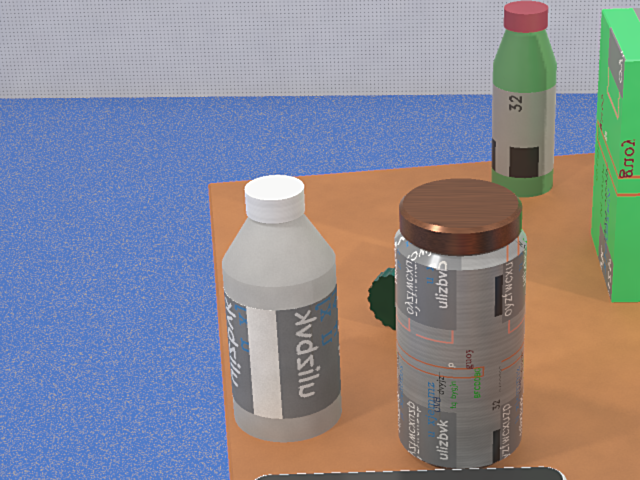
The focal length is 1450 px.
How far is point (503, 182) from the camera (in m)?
1.026
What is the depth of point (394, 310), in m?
0.861
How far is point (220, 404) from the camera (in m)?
2.280
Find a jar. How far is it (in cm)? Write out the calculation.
Pixel: (460, 322)
Edges: (460, 178), (460, 468)
Span in the image = 468 - 178 = 290 px
True span ≈ 14.6 cm
Depth = focal length · true span / span in the image = 1450 · 14.6 / 290 = 73.0 cm
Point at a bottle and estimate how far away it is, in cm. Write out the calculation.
Pixel: (524, 102)
Edges: (492, 98), (555, 100)
Span in the image = √((555 - 492)² + (100 - 98)²) = 63 px
True span ≈ 4.3 cm
Depth = focal length · true span / span in the image = 1450 · 4.3 / 63 = 99.0 cm
